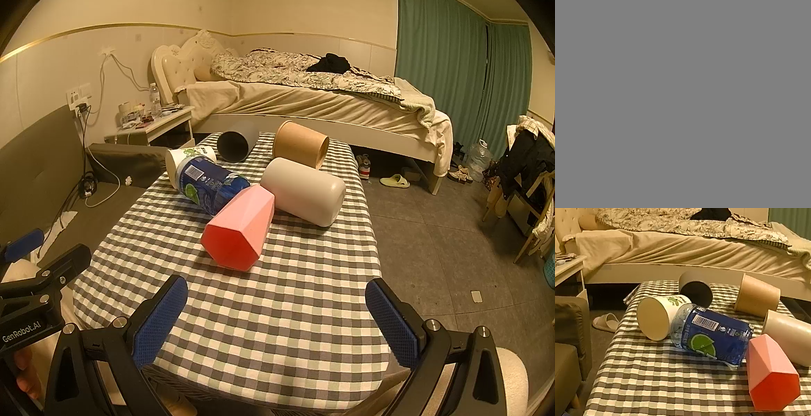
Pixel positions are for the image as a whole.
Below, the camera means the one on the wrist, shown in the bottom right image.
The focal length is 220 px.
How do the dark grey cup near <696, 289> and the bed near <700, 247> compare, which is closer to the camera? the dark grey cup
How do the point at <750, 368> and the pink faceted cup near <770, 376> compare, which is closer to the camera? the pink faceted cup near <770, 376>
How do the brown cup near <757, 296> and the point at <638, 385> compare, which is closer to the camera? the point at <638, 385>
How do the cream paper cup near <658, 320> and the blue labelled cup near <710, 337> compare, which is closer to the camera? the blue labelled cup
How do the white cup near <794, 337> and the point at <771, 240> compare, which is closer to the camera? the white cup near <794, 337>
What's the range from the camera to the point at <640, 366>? 288 millimetres
